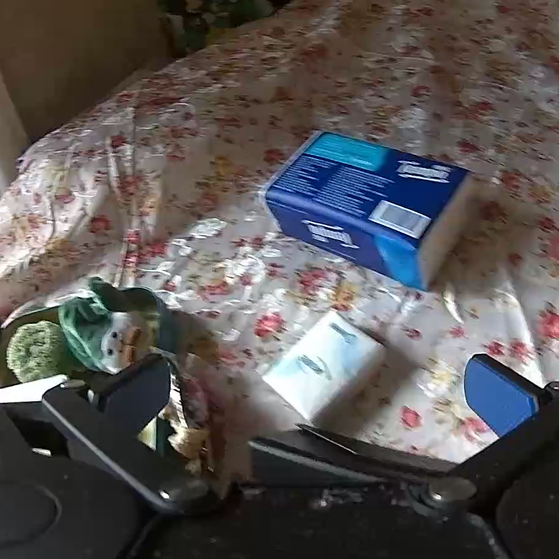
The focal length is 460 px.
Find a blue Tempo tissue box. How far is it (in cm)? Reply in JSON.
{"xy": [375, 205], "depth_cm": 33.8}
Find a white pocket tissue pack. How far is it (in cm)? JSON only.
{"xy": [327, 366], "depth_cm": 30.0}
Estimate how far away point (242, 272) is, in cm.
40.6
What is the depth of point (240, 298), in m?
0.39
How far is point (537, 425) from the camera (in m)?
0.07
